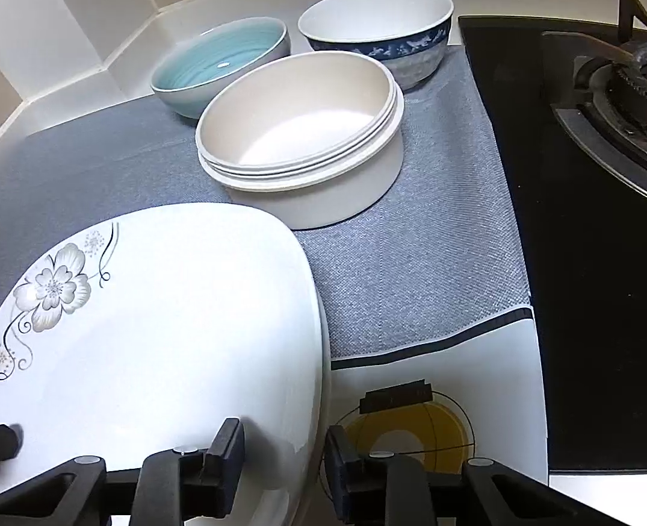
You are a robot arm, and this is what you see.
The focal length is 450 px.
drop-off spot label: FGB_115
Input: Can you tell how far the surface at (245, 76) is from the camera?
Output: 284 millimeters.
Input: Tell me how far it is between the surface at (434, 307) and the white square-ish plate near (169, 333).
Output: 119 millimeters.
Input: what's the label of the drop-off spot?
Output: FGB_115
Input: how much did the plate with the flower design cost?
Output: can't tell from the photo
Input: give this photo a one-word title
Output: dishes
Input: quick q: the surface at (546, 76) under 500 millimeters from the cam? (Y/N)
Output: Y.
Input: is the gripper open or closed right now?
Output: the gripper is open, with its two jaws spread apart.
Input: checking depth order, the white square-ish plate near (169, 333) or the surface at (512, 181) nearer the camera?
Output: The white square-ish plate near (169, 333).
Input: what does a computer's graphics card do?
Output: it handles the work of drawing images and video for the screen.
